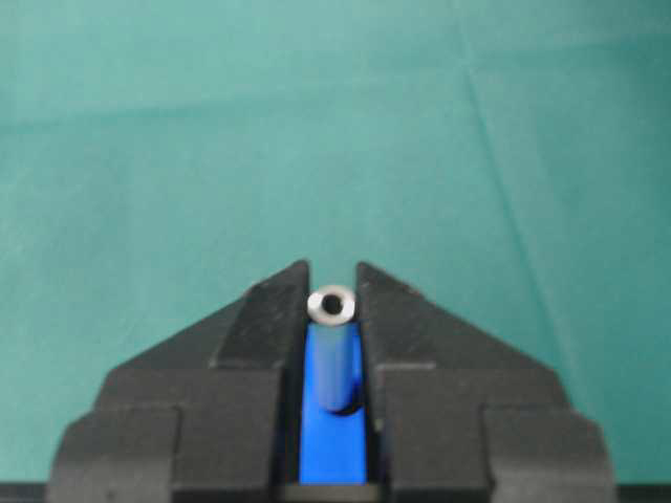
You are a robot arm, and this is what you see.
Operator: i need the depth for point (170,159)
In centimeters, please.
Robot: ~29.8 centimeters
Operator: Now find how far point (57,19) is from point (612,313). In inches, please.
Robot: ~11.6 inches
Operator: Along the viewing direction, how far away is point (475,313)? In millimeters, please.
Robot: ~260 millimeters
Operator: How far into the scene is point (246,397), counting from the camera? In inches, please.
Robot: ~3.5 inches
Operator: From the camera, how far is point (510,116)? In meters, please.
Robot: ~0.306 meters
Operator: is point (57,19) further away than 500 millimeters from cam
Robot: No
